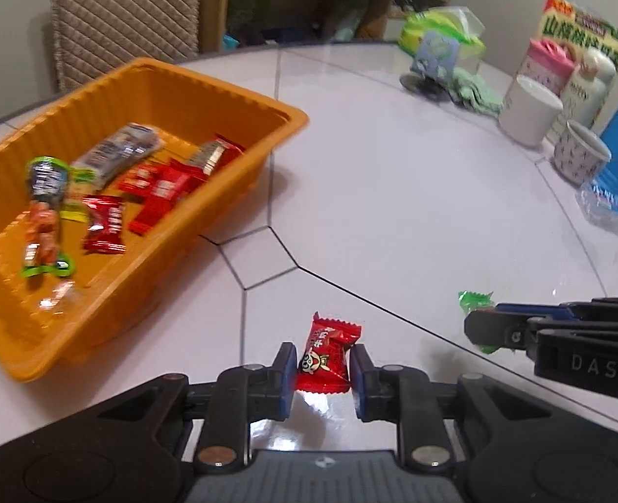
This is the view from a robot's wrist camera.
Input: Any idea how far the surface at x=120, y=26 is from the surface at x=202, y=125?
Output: 0.804 m.
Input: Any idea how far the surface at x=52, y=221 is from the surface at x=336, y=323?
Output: 0.224 m.
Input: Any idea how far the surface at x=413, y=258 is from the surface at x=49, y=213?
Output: 0.296 m.
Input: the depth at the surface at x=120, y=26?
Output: 0.774 m.
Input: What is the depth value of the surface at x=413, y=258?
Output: 0.296 m.
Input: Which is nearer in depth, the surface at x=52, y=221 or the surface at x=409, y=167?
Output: The surface at x=52, y=221.
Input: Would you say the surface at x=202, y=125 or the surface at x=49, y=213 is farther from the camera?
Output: The surface at x=202, y=125.
